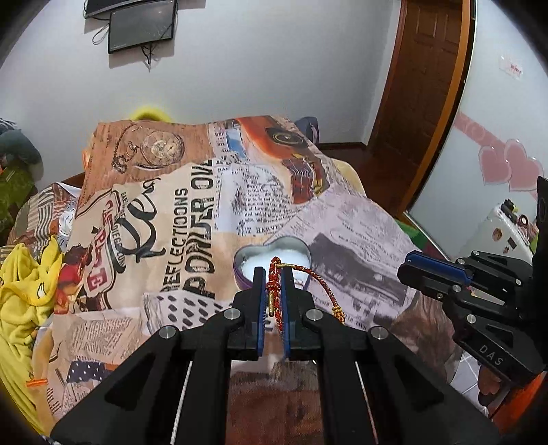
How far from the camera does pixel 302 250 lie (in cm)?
27.6

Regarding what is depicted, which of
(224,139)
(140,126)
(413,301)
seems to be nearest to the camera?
(413,301)

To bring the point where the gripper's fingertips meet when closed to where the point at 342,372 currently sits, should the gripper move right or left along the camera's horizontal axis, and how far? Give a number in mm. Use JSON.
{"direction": "right", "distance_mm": 20}

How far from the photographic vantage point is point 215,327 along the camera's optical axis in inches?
2.76

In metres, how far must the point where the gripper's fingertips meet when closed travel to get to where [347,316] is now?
0.15

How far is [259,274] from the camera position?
11.1 cm

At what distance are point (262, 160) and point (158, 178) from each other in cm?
29.1

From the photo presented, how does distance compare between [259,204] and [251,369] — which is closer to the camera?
[251,369]

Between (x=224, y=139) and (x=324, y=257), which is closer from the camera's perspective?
(x=324, y=257)

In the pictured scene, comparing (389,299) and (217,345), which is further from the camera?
(389,299)

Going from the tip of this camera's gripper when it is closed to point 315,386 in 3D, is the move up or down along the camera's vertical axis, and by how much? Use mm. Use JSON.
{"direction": "down", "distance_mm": 121}

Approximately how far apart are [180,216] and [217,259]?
0.10 meters

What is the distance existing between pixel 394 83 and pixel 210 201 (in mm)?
2083

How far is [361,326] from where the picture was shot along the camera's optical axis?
211mm

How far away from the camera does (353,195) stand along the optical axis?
445 mm

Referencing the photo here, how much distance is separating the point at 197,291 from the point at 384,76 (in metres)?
2.27

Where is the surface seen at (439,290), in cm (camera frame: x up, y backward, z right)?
(-4.6, -10.1, 10.8)

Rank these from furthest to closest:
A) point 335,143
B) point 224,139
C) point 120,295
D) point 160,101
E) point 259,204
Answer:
point 335,143 > point 160,101 > point 224,139 > point 259,204 > point 120,295

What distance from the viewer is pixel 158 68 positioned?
0.86 m

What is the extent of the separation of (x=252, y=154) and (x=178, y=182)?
0.29 metres

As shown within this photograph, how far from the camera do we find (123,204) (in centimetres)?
35.5

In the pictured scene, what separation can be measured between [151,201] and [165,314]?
0.21m

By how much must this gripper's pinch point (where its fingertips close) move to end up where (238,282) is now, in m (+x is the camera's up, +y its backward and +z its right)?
(-0.041, -0.118, -0.044)

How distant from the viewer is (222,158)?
0.54 m

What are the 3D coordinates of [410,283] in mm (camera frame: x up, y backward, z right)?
(-45, -124, 98)

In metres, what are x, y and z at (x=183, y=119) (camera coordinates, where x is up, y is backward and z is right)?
(0.667, -1.176, -0.597)

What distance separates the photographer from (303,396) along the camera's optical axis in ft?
0.46
